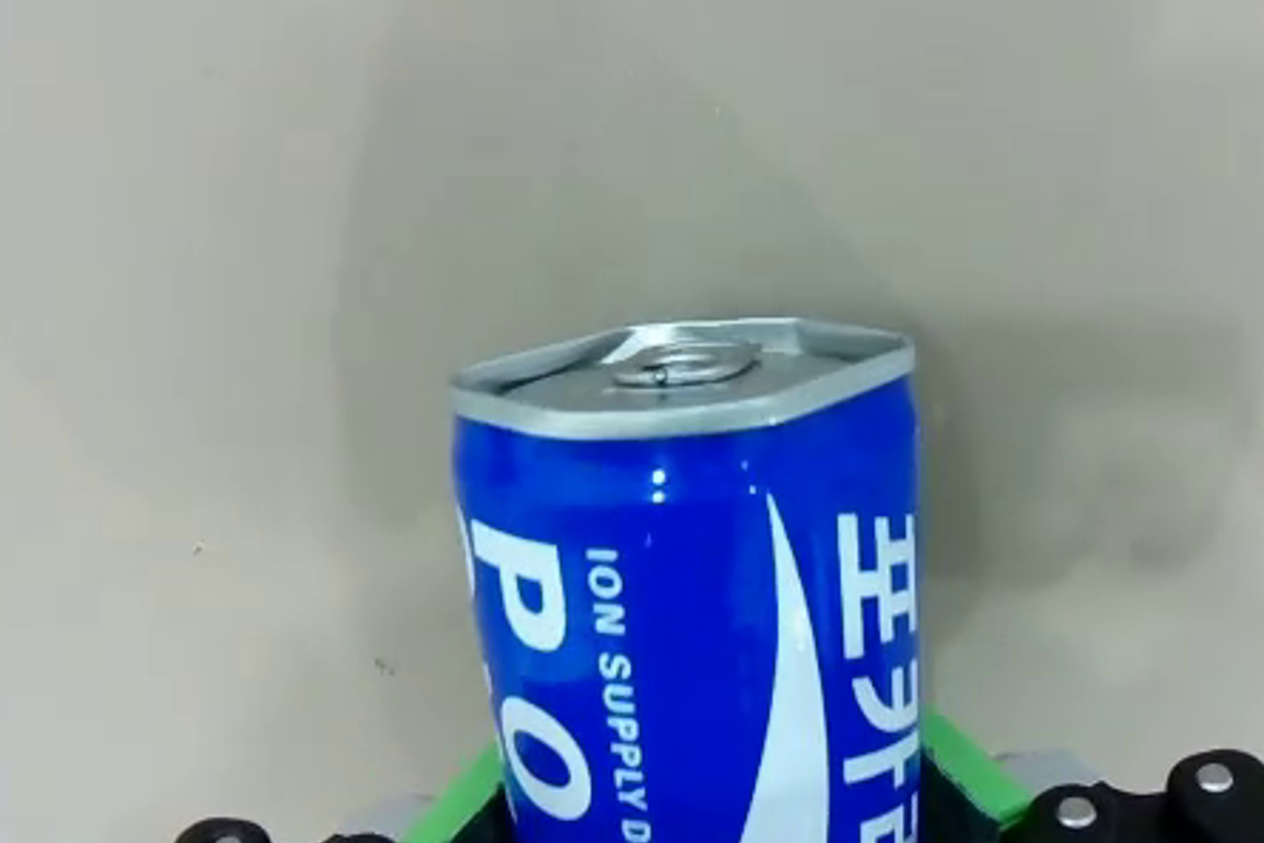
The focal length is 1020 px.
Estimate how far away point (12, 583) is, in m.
0.17
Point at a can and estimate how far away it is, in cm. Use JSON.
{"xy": [685, 498], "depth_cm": 9.0}
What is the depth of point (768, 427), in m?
0.09
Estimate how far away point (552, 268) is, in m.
0.15
